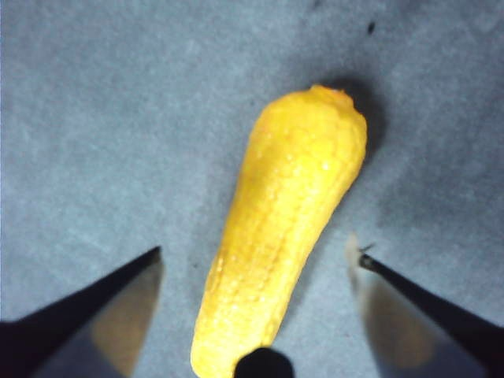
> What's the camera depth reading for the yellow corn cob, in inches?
4.8
